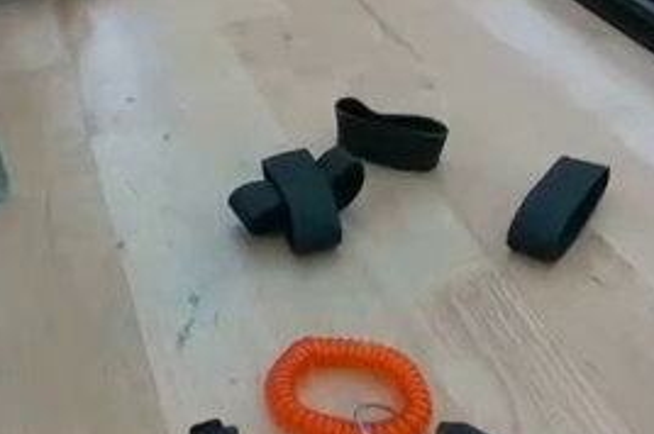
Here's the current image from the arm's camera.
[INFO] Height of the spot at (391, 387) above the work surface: 0 mm
